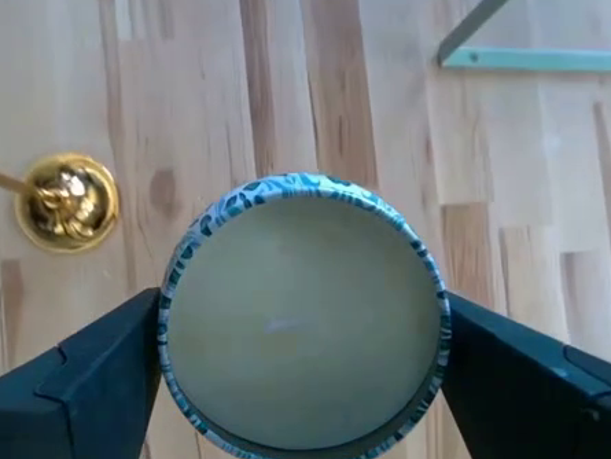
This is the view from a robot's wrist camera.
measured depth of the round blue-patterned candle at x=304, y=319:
9.4 centimetres
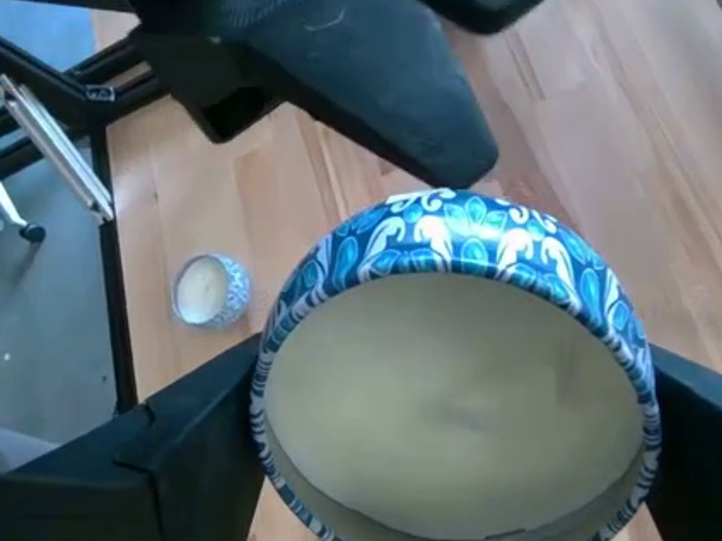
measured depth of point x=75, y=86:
55.8 centimetres
